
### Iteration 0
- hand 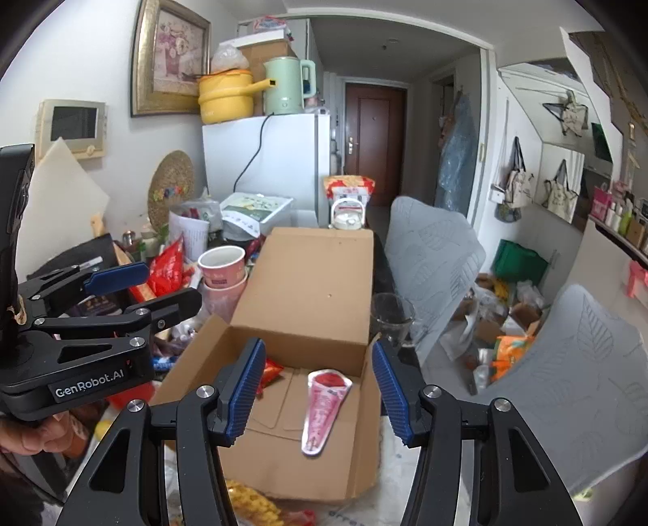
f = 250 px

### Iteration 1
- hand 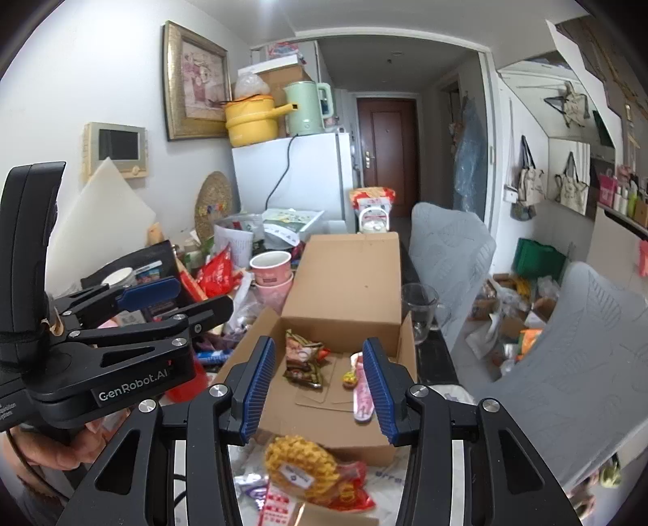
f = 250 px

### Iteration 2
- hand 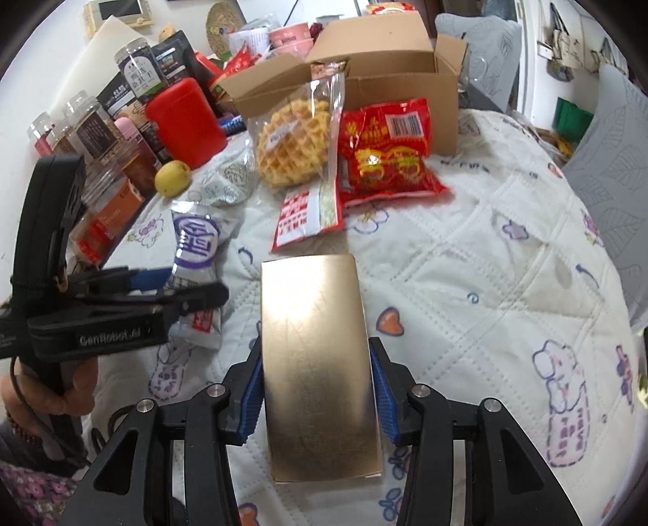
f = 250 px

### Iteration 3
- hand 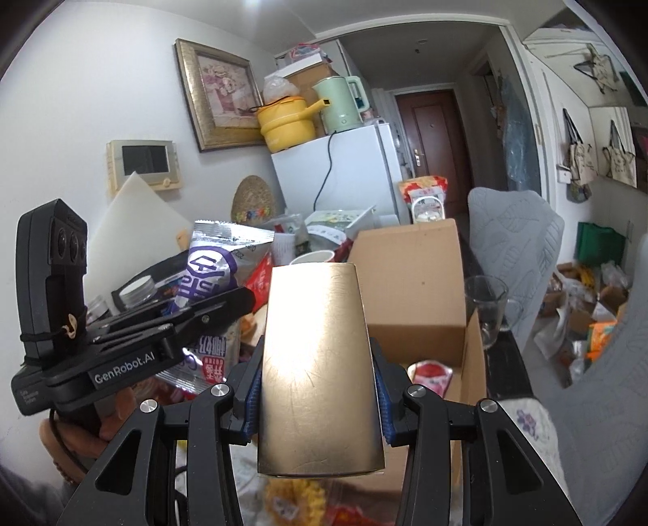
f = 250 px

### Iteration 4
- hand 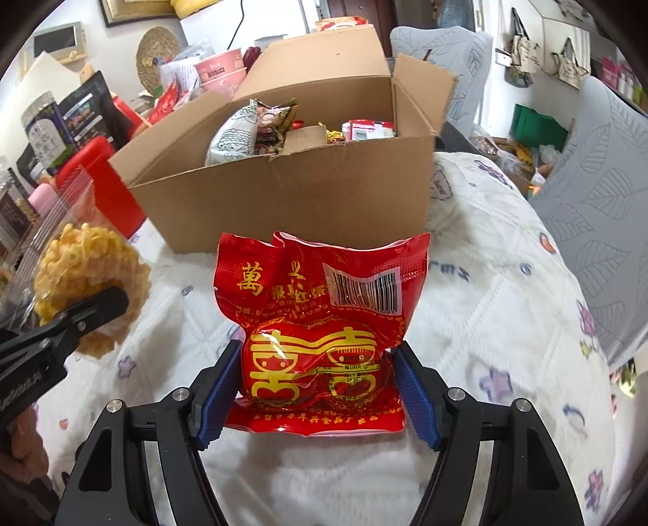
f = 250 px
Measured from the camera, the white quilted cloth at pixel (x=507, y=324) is 12.1 centimetres away.
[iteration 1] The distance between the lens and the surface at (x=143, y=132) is 49.3 centimetres.
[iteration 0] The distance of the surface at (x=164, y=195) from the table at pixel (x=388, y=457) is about 73.4 centimetres.
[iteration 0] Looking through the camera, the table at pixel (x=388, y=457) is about 27.4 centimetres away.
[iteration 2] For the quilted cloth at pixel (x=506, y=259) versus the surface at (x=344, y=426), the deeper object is the quilted cloth at pixel (x=506, y=259).
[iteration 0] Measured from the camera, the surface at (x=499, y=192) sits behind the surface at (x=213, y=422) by 128.9 centimetres.
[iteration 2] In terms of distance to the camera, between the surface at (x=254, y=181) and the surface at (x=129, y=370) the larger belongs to the surface at (x=254, y=181).
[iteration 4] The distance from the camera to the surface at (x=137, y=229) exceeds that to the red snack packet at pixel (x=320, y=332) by 18.5 centimetres.
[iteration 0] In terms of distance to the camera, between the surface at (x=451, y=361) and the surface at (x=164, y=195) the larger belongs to the surface at (x=451, y=361).
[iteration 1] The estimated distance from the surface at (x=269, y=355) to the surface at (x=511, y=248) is 219.7 centimetres.
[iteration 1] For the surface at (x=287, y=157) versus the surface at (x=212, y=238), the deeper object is the surface at (x=287, y=157).
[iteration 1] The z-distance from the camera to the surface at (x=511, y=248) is 159.7 centimetres.
